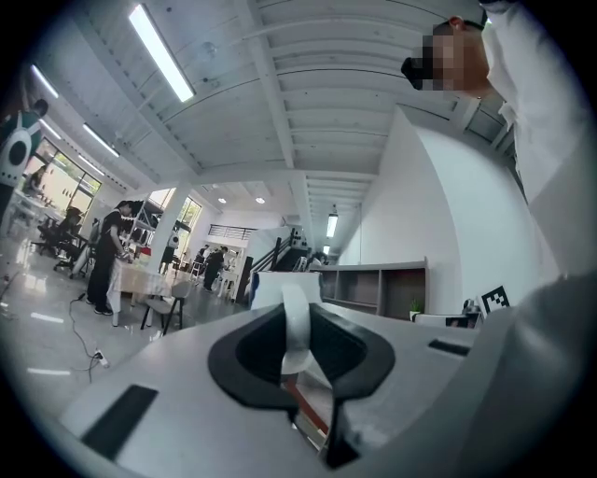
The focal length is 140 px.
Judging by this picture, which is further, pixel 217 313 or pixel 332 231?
pixel 332 231

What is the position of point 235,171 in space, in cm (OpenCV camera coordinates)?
(-111.2, -115.8, 225.5)

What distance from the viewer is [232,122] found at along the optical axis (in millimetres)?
1538

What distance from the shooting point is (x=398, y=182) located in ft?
3.898

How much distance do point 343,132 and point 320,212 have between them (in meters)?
2.140

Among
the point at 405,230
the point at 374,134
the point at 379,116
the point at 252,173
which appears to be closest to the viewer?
the point at 405,230

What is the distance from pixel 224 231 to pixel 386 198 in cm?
551.8

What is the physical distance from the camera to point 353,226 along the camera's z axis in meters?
3.584

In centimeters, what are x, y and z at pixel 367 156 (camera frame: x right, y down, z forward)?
(100.4, -115.5, 175.3)

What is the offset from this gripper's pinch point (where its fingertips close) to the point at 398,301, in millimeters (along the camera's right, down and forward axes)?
(600, 338, 594)

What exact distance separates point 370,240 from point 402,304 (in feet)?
4.711

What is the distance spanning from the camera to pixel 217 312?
7.865ft

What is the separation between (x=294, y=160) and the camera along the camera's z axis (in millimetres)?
1977

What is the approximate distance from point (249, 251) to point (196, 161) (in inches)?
105.43

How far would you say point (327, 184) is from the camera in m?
2.532

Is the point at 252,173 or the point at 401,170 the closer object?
the point at 401,170

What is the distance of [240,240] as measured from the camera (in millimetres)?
5141

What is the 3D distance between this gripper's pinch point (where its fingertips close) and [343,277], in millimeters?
1013

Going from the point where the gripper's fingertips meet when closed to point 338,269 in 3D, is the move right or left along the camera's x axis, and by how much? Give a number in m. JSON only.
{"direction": "right", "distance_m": 0.286}

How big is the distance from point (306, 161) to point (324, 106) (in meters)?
0.851

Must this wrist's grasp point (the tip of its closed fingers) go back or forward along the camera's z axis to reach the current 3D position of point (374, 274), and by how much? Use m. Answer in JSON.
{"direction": "forward", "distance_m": 0.772}

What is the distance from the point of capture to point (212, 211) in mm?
5497

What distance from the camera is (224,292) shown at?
378.3cm

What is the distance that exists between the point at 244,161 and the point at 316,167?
128.3cm

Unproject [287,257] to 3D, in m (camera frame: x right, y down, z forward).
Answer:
(-0.496, 0.982, 6.591)

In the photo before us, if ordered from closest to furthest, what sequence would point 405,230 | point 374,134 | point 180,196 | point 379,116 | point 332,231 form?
point 405,230 → point 379,116 → point 374,134 → point 180,196 → point 332,231

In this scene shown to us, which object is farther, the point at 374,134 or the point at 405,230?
the point at 374,134
